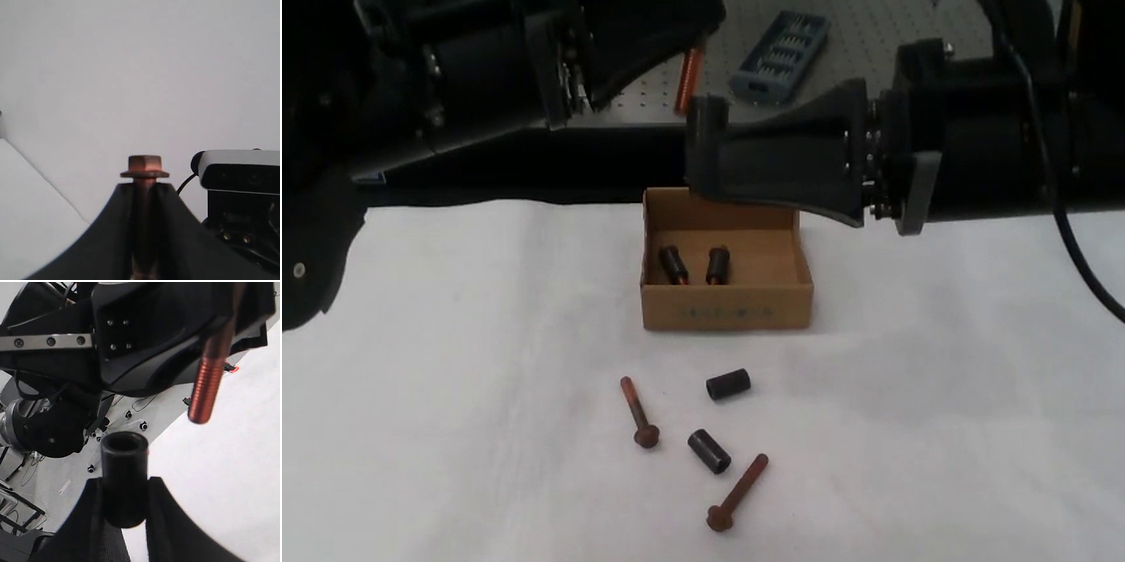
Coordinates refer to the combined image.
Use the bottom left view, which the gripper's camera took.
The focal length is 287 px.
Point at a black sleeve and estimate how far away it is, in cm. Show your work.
Pixel: (124, 475)
Edge pixels: (124, 431), (124, 528)
Size in pixels = 528 - 431 = 97 px
Physical size: about 3.5 cm
Distance = focal length * physical size / size in pixels = 287 * 3.5 / 97 = 10.4 cm
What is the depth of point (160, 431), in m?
2.140
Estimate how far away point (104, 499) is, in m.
0.100
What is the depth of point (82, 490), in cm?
235.5
